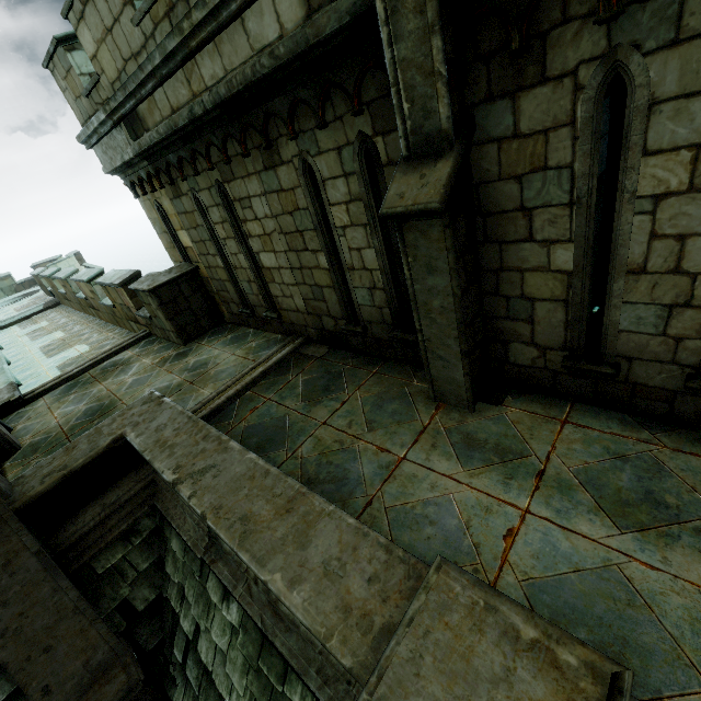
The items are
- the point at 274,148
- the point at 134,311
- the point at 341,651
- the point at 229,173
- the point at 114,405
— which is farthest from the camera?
the point at 134,311

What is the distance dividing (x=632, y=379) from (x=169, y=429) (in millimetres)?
5206

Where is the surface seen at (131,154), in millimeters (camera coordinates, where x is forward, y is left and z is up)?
(6727, 4194, 3752)

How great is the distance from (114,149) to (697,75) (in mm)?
8881

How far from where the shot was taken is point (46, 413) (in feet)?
24.1

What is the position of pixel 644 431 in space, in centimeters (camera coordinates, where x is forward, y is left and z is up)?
(340, -286, -78)

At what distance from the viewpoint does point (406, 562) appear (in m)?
2.35

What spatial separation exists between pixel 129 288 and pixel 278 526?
7.77m

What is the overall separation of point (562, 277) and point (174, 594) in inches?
222

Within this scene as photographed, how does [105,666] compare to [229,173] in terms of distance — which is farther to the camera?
[229,173]

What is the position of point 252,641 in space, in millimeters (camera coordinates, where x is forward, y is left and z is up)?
(3230, 904, -2680)

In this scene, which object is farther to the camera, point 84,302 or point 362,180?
point 84,302

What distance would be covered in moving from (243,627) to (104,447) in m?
2.88

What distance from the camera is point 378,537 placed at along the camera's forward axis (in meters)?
2.55

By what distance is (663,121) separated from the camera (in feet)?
7.70

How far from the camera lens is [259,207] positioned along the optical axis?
5.57 m

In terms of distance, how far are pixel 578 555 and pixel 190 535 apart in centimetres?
398

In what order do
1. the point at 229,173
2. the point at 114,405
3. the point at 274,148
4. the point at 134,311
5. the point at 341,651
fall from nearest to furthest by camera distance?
1. the point at 341,651
2. the point at 274,148
3. the point at 229,173
4. the point at 114,405
5. the point at 134,311

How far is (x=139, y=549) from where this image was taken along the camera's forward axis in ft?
15.1

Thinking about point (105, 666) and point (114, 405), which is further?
point (114, 405)

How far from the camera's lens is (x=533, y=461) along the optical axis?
11.3ft

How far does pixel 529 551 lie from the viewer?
9.23 ft

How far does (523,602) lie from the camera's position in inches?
100
